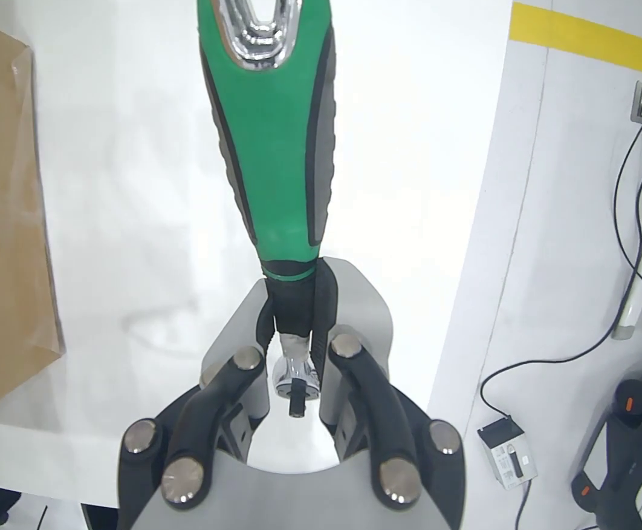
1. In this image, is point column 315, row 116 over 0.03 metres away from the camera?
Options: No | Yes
Yes
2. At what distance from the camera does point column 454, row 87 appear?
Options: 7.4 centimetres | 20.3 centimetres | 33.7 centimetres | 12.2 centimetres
20.3 centimetres
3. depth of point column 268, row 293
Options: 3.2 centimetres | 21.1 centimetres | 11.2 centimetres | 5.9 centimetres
11.2 centimetres
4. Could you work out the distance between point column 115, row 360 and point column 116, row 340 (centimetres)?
2.0 centimetres
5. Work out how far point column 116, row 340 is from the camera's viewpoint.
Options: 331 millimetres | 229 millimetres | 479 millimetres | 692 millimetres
229 millimetres
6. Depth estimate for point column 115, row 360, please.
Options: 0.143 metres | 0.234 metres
0.234 metres
